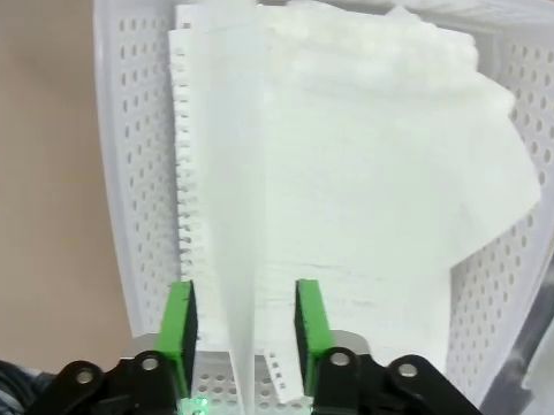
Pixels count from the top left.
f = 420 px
The white perforated basket located at (131, 99) and the paper located at (376, 155) sit about 13.2 cm from each other.
In the real scene, the point at (545, 5) and the point at (259, 299) are separated by 23.7 cm, point to point.
Relative to the white perforated basket located at (131, 99), the paper located at (376, 155) is further back by 4.6 cm.
The point at (379, 168) has a depth from the camera of 22.9 cm.
The camera sees the point at (545, 5) at a depth of 13.4 cm.
From the point at (249, 323) to the point at (88, 8) it is 23.0 cm.
The point at (259, 299) is at a depth of 27.4 cm.
Looking at the point at (546, 356) and the point at (48, 361), the camera sits closer to the point at (48, 361).
